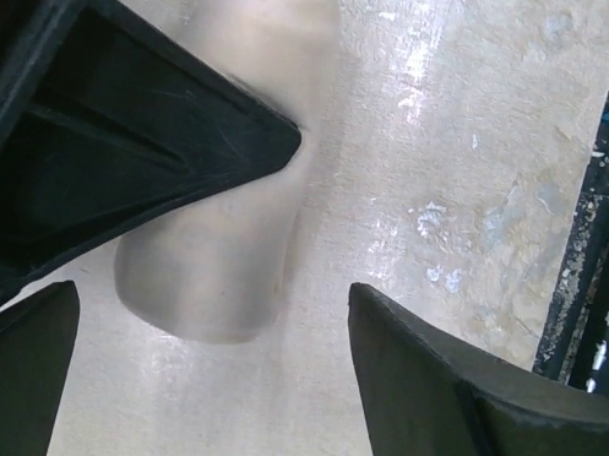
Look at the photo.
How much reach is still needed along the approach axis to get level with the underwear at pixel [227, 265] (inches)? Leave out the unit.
0.4
